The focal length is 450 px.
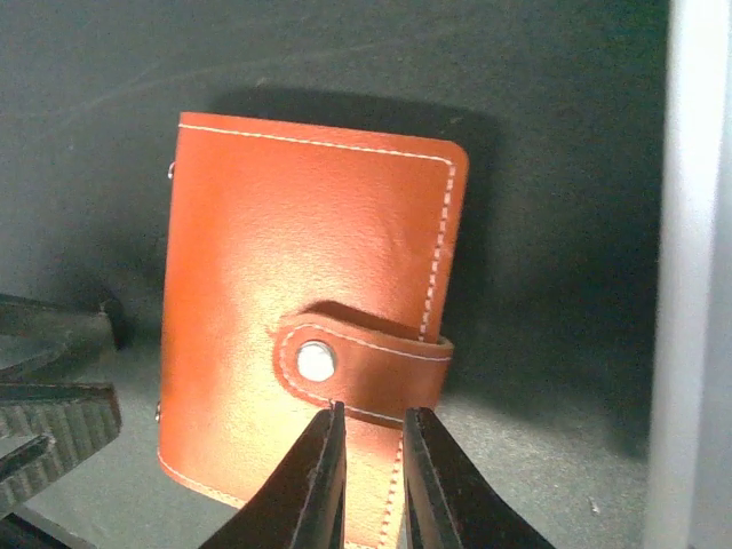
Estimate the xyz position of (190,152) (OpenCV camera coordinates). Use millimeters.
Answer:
(-43, -31, 113)

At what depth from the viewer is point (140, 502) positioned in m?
0.16

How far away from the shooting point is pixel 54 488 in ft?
0.58

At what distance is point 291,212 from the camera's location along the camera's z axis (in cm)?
10.4

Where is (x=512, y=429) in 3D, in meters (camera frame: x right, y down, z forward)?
(0.039, 0.039, 0.114)

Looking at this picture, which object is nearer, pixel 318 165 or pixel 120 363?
pixel 318 165

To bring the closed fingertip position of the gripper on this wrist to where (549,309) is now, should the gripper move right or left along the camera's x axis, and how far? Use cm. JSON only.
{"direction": "right", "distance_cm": 4.2}

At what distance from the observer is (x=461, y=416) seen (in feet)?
0.39

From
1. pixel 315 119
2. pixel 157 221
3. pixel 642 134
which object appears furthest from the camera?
pixel 157 221

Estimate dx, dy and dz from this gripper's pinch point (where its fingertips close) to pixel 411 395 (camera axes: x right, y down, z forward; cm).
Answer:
(0.8, -0.7, 0.4)

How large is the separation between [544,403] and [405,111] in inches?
3.15

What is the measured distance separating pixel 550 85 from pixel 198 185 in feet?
0.28

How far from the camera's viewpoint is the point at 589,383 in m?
0.11

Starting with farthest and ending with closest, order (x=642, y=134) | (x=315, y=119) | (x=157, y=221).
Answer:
1. (x=157, y=221)
2. (x=315, y=119)
3. (x=642, y=134)

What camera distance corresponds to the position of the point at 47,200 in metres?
0.15

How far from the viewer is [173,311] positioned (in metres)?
0.12

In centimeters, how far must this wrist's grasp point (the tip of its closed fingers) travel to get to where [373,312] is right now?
2.5

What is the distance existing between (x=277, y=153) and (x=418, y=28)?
0.148 feet

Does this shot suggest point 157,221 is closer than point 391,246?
No

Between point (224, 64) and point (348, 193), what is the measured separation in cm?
5.9

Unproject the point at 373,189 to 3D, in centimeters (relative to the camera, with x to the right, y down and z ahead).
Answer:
(0.3, -1.9, 9.7)

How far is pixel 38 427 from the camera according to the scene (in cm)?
10.6

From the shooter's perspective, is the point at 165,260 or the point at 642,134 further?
the point at 165,260

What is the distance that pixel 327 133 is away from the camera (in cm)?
9.9

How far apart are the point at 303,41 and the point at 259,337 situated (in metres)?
0.08

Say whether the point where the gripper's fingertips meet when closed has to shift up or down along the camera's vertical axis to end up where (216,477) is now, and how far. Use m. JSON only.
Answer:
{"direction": "down", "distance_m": 0.024}
